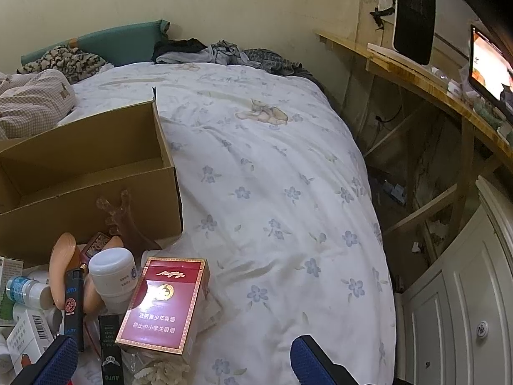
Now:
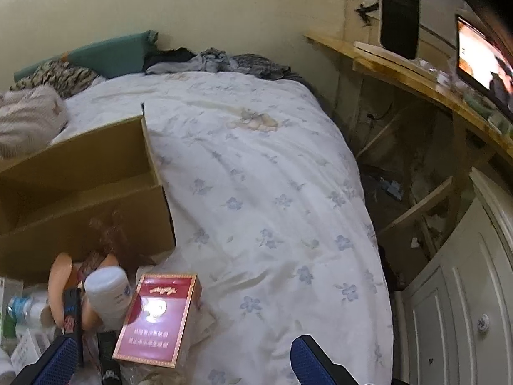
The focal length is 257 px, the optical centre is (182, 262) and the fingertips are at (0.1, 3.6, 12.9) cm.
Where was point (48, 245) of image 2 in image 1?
[51, 225]
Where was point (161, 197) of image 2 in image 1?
[172, 178]
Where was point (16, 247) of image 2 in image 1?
[17, 226]
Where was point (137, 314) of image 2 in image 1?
[142, 298]
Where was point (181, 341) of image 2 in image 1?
[189, 327]
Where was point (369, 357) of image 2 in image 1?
[373, 354]
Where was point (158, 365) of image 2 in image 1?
[164, 351]
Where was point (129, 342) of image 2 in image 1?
[133, 326]
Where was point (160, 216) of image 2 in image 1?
[168, 201]
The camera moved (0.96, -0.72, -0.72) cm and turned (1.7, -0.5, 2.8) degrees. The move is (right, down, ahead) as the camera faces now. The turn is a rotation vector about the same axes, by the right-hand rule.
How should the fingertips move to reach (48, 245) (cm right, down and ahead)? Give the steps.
Match in image 1: (51, 225)
Lens distortion: too large to triangulate
Depth: about 26.0 cm
Right of the camera: about -14.9 cm
Down from the camera: about -1.9 cm
Offset = (right, down, depth) - fingertips = (-14.9, -1.9, 26.0) - (0.1, 3.6, 12.9) = (-15.0, -5.5, 13.1) cm
Between the fingers? no
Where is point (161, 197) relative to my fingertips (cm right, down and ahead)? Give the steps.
Match in image 1: (172, 178)
Lens distortion: small
Corrected for the turn = (172, 178) rotated by (-1.7, 0.5, -2.8) degrees = (170, 187)
Shift in y = 187 - 197 = -10 px
Pixels from centre = 187 - 262 = -75 px
Depth = (focal length * move down - pixels from centre * move ahead) / shift = (257 * (-0.72) - (-75) * (-0.72)) / (-10) = (-185.04 - 54) / (-10) = -239.04 / (-10) = 23.9 cm
Right of the camera: about -2.0 cm
Down from the camera: about -6.2 cm
Offset = (right, down, depth) - fingertips = (-2.0, -6.2, 23.9) - (0.1, 3.6, 12.9) = (-2.1, -9.8, 11.0) cm
Between the fingers? no
